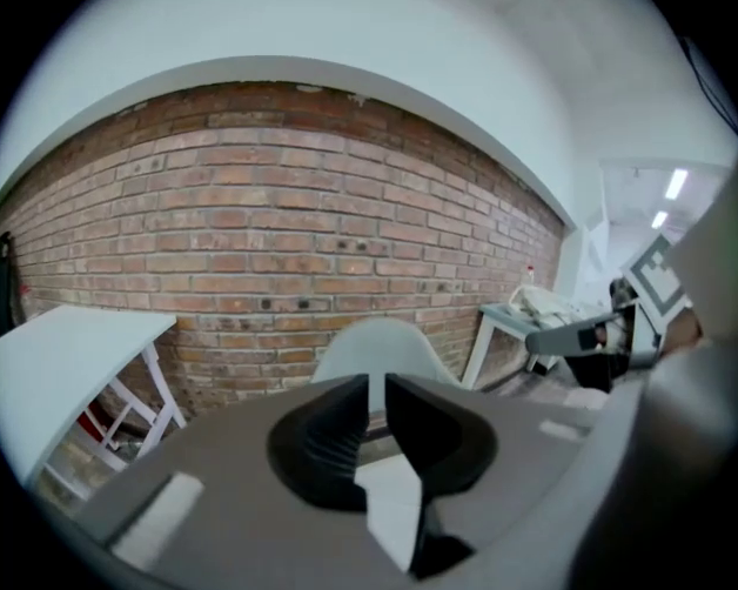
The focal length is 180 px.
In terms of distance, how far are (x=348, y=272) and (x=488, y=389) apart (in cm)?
138.3

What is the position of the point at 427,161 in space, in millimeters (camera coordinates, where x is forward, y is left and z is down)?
(506, -200, -461)

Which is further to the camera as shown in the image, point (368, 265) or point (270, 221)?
point (368, 265)

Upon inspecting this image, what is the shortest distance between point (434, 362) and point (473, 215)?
23.65 inches

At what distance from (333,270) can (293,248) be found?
130mm

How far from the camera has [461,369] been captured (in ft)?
2.93

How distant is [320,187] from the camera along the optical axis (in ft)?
1.43

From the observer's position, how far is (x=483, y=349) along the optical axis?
0.80 m

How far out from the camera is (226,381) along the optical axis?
485 millimetres

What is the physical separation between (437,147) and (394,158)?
0.651 ft

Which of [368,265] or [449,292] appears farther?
[449,292]

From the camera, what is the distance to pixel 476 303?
2.551ft

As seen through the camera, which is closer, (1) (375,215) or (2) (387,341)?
(2) (387,341)

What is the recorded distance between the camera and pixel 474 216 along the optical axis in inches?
25.03

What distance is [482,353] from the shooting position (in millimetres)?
809

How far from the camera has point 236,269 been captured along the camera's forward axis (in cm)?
42.1

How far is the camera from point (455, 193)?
0.58 m

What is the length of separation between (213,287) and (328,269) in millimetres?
341

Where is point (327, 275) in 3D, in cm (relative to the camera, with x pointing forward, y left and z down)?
(51.2, 12.3, -5.7)

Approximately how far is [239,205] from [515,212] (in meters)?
1.20

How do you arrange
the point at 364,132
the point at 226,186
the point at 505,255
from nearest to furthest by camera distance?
the point at 226,186 → the point at 364,132 → the point at 505,255

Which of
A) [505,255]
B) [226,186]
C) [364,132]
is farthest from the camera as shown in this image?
[505,255]

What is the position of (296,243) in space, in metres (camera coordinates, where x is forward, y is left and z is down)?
(0.458, 0.200, -0.141)
